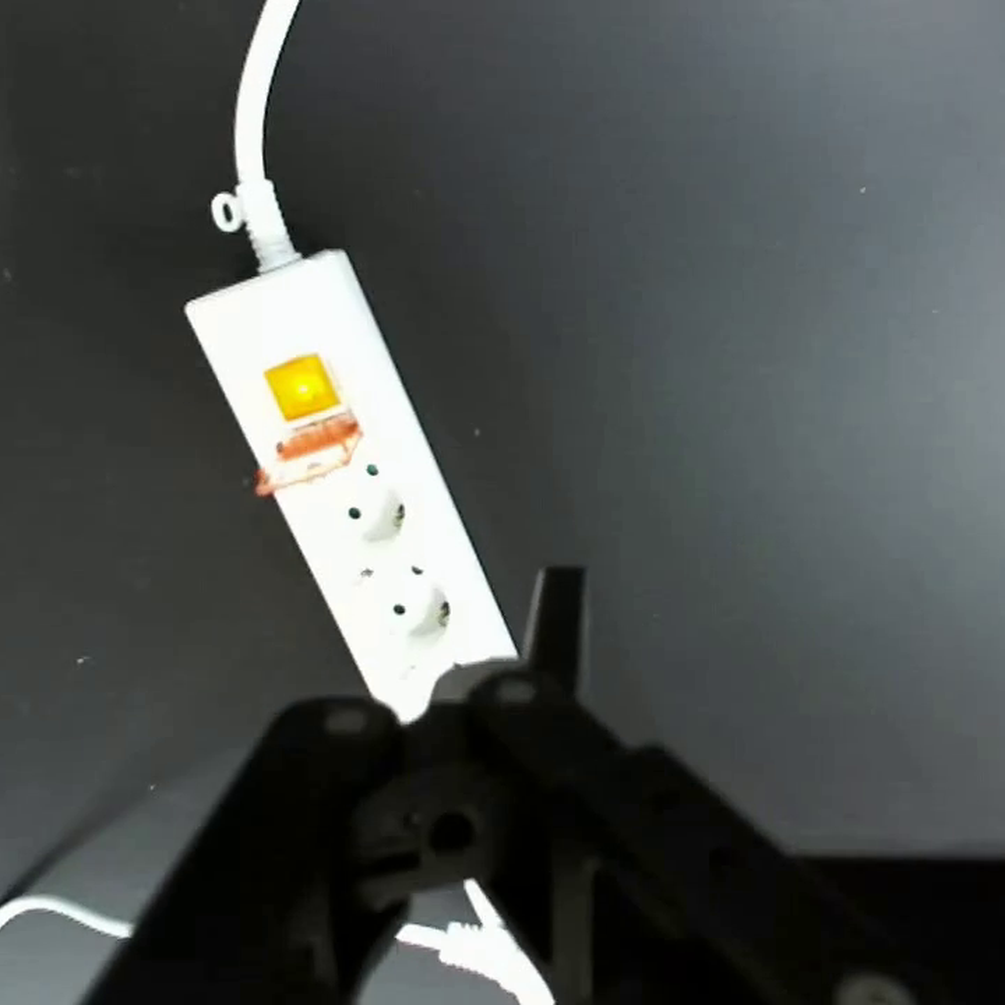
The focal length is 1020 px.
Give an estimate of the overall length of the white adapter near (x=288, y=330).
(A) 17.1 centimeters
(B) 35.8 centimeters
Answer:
(A) 17.1 centimeters
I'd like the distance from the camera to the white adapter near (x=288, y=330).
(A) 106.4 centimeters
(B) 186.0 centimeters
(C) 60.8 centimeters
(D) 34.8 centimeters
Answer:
(D) 34.8 centimeters
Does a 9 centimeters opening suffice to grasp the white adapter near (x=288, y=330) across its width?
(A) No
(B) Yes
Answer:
(B) Yes
